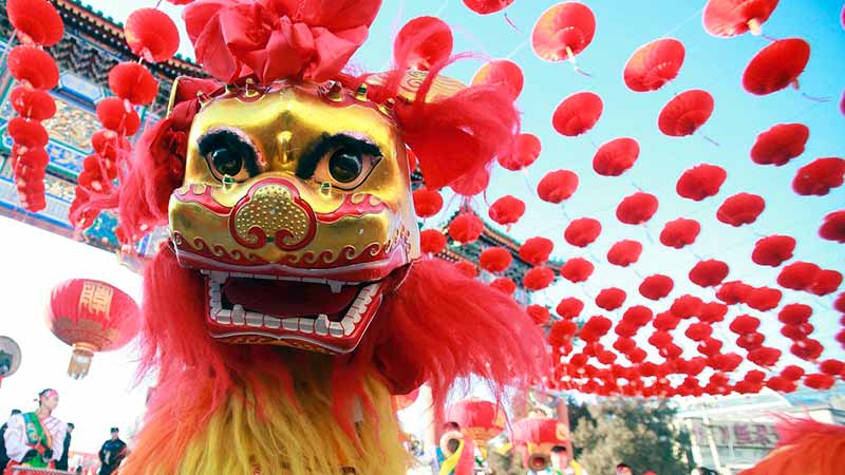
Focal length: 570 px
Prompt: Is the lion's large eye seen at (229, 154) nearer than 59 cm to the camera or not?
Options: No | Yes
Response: No

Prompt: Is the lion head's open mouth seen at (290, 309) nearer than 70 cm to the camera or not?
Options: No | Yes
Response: No

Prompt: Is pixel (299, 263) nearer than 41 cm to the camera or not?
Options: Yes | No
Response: No

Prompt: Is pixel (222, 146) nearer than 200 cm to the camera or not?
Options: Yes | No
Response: Yes

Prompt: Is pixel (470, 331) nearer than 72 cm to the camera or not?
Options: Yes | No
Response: No

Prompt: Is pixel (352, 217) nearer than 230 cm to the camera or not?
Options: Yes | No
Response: Yes

